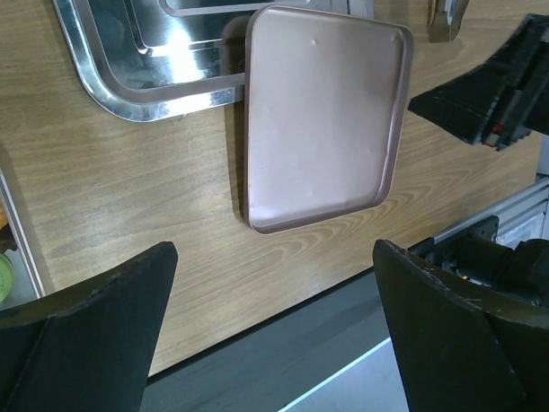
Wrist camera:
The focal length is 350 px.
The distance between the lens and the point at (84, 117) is 226 millimetres.
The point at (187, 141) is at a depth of 266 millimetres.
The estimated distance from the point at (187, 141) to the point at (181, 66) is 53 millimetres.
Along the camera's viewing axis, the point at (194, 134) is 268 millimetres out.
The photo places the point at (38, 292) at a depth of 197 millimetres.
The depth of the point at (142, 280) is 115 millimetres.
